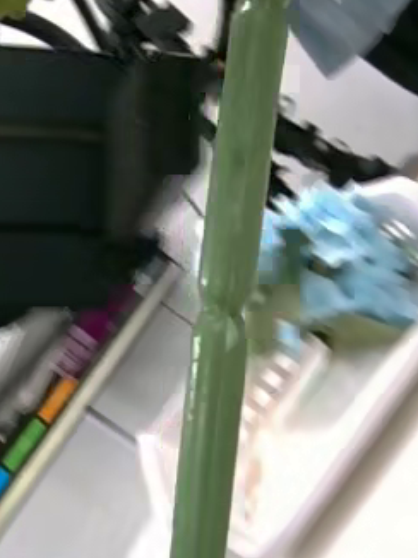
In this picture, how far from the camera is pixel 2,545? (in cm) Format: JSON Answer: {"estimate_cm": 234.5}
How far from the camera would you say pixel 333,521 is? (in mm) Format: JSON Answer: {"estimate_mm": 577}
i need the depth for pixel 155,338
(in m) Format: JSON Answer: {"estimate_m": 2.419}
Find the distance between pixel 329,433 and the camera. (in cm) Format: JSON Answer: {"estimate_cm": 66.3}
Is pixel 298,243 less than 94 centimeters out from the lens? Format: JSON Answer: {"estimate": true}
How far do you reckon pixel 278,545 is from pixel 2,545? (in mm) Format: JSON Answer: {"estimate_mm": 2087}
